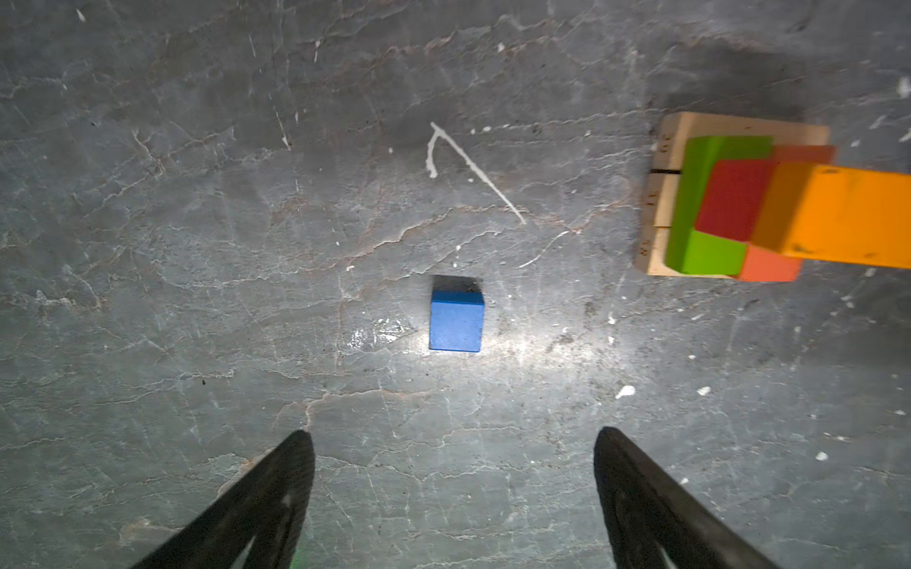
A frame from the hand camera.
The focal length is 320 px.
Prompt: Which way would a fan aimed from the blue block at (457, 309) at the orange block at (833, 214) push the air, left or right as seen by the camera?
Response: right

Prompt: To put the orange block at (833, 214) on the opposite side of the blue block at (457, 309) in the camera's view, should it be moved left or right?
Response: left

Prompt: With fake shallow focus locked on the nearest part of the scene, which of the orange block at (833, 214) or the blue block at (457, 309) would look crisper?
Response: the orange block

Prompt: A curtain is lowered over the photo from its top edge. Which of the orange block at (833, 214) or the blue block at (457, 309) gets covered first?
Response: the orange block

